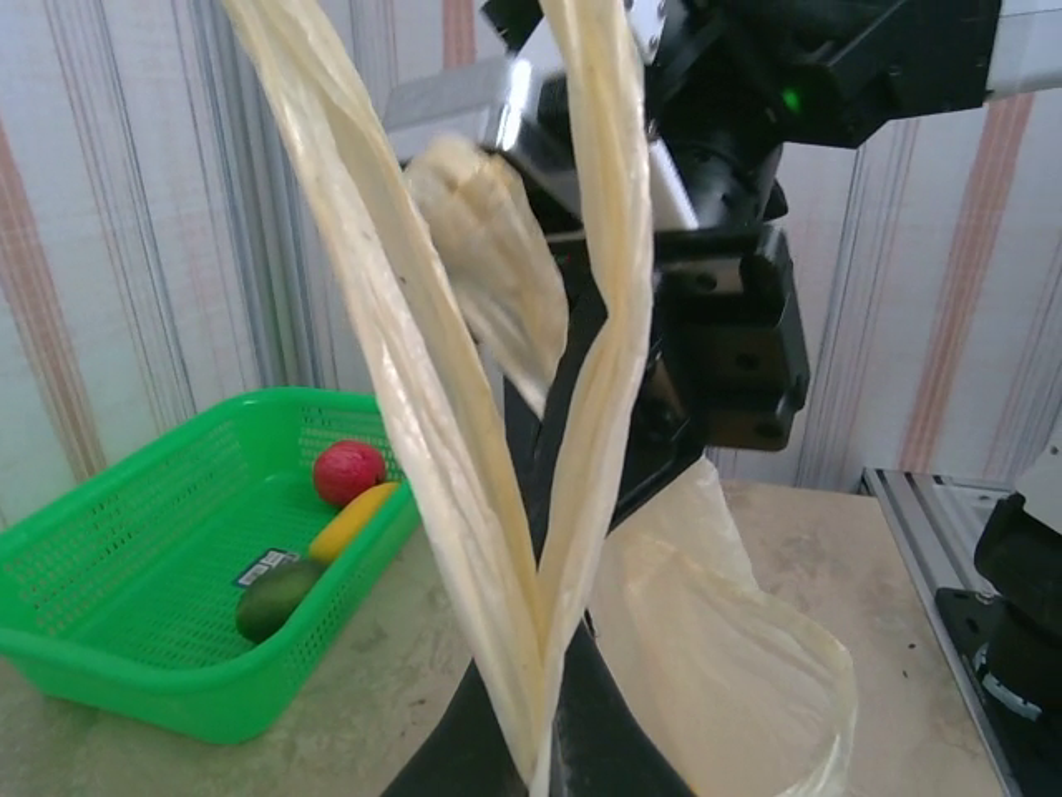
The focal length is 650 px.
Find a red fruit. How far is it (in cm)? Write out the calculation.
Location: (352, 465)
Edge pixels: (317, 489), (377, 450)
Apparent span = sqrt((377 - 317)**2 + (489 - 450)**2) = 72 px
Real span ~ 6.9 cm
Distance = focal length * real span / apparent span = 650 * 6.9 / 72 = 62.3 cm
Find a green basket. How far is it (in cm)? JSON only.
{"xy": [120, 593], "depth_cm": 54.0}
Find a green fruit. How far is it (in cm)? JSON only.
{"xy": [277, 590], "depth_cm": 47.1}
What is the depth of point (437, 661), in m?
0.49
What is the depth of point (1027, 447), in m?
0.69
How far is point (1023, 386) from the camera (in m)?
0.67
